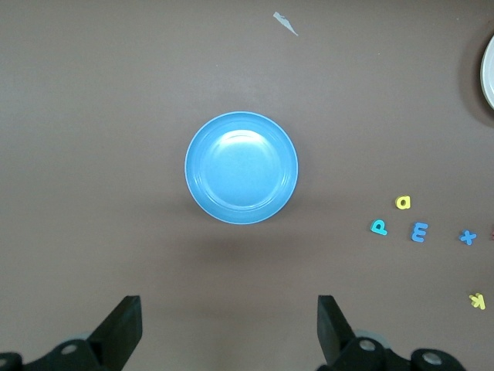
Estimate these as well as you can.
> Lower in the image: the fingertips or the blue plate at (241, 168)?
the fingertips
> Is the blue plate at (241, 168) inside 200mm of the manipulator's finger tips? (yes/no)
no
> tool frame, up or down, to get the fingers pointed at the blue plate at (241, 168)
up
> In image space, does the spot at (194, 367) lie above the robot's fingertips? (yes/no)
no
